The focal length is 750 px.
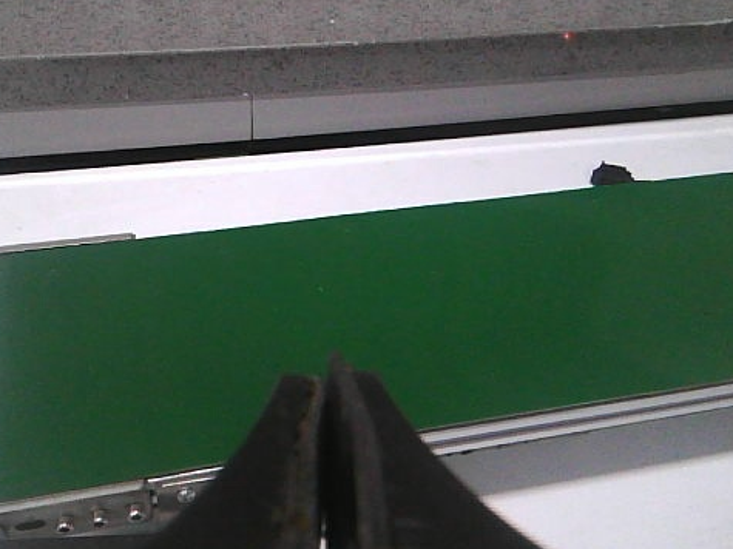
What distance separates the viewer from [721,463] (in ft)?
1.402

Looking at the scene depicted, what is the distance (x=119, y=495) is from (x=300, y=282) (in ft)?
0.469

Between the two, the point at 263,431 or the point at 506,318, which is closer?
the point at 263,431

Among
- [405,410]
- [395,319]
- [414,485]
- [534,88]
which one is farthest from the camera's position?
[534,88]

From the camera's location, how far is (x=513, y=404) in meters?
0.360

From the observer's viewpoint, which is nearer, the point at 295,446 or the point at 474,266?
the point at 295,446

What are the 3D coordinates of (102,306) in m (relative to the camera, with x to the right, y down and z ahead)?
(-0.134, 0.016, 0.380)

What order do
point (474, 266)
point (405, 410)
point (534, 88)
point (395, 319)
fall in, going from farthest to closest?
point (534, 88) → point (474, 266) → point (395, 319) → point (405, 410)

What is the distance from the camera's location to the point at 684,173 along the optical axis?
0.613 meters

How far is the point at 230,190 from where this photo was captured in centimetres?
55.4

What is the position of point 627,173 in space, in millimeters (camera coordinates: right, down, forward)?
(196, -77, 584)

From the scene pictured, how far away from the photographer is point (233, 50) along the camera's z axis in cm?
51.7

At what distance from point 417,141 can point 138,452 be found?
1.238 feet

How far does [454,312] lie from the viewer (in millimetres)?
398

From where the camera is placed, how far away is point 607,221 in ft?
1.502

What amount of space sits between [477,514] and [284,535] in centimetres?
1.9

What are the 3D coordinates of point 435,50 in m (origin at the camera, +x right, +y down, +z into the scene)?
(0.051, -0.166, 0.560)

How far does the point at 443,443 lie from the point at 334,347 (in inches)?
2.73

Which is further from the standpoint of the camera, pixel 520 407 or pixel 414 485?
pixel 520 407

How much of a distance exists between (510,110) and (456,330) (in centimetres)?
30.0

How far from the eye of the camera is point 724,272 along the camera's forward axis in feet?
1.420

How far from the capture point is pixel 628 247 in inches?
17.43

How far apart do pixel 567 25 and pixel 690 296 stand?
257 millimetres
